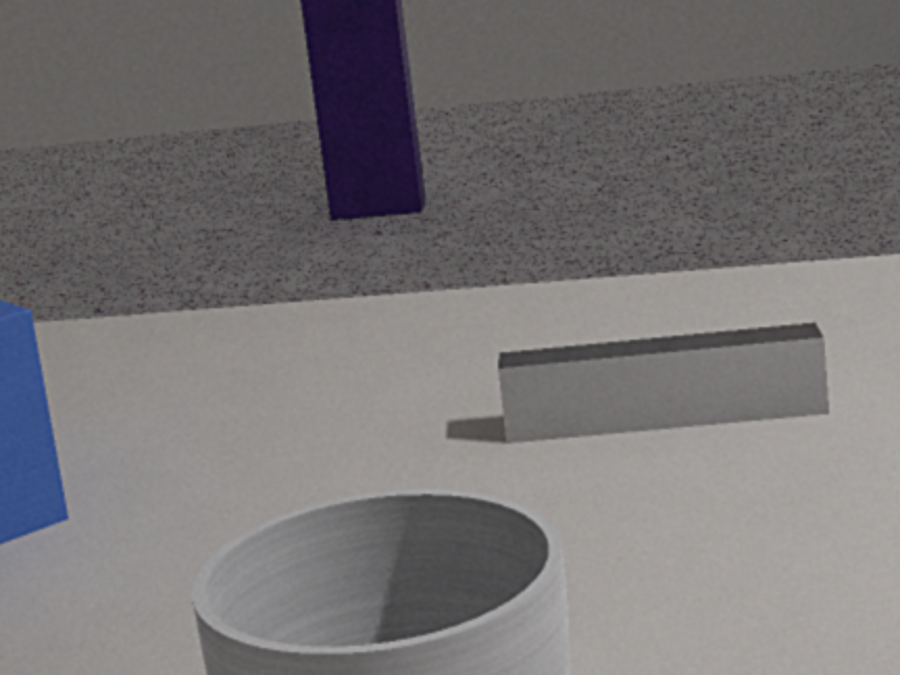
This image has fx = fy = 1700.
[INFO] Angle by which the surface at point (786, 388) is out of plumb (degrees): 0
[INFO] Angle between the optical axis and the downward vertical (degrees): 73
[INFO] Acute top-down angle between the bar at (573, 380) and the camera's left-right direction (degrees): 3
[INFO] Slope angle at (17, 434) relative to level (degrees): 90
